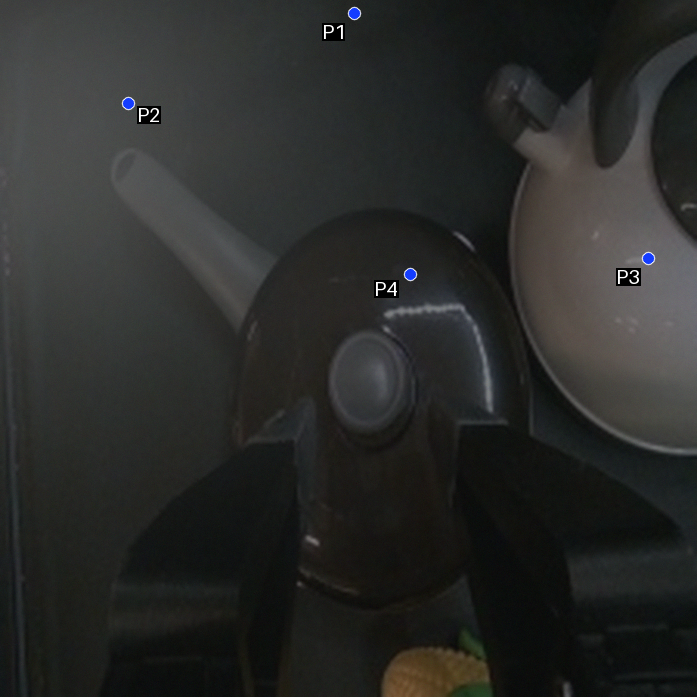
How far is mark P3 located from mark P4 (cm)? Measured point to point, mark P3 and mark P4 are 8.1 centimetres apart.
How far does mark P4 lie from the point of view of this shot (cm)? Mark P4 lies at roughly 18.7 centimetres from the camera.
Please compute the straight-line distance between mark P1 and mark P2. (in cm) Measured in 3D, the distance from mark P1 to mark P2 is 14.3 centimetres.
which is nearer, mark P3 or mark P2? Comparing mark P3 and mark P2, the smaller distance from the camera belongs to mark P3.
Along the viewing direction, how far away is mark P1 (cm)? The scene depth at mark P1 is 28.7 centimetres.
